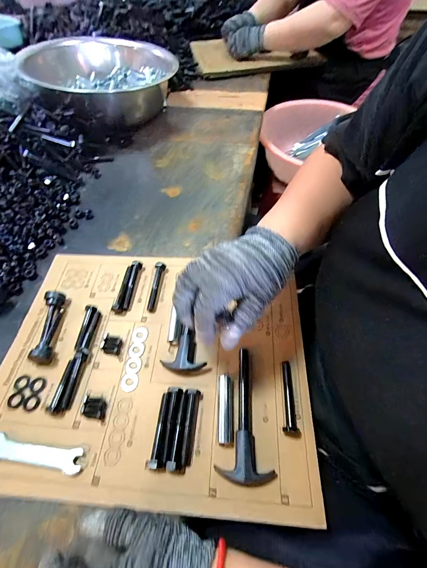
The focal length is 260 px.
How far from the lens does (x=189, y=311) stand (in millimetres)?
253

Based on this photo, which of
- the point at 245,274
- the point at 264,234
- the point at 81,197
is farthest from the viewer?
the point at 81,197

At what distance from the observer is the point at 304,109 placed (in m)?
0.892

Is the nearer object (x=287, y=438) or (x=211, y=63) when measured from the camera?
(x=287, y=438)

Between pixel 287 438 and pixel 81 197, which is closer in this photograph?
pixel 287 438

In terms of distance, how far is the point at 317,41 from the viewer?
77.5 centimetres

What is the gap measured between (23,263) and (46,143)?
27.5 cm

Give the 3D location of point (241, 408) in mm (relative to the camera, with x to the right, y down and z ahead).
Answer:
(30, 136, 286)

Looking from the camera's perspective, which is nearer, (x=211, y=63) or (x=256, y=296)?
(x=256, y=296)

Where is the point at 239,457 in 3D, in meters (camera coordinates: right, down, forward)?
(0.026, 0.169, 0.256)

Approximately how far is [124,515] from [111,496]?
0.150 feet

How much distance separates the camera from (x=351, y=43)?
0.814 metres

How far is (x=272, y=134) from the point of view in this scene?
87.2 centimetres

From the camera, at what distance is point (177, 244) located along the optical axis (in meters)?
0.437

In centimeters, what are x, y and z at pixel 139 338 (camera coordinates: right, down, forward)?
(-9.7, 7.1, 34.3)

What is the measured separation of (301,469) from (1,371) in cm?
36.4

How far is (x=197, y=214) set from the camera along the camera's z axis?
0.476m

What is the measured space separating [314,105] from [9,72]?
879 millimetres

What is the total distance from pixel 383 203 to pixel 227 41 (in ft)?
3.453

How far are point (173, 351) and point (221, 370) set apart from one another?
0.215ft

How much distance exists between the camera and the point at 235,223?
46.4 cm

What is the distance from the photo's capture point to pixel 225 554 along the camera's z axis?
0.702 ft

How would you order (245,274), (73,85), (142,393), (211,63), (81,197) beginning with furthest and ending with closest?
(211,63)
(73,85)
(81,197)
(142,393)
(245,274)
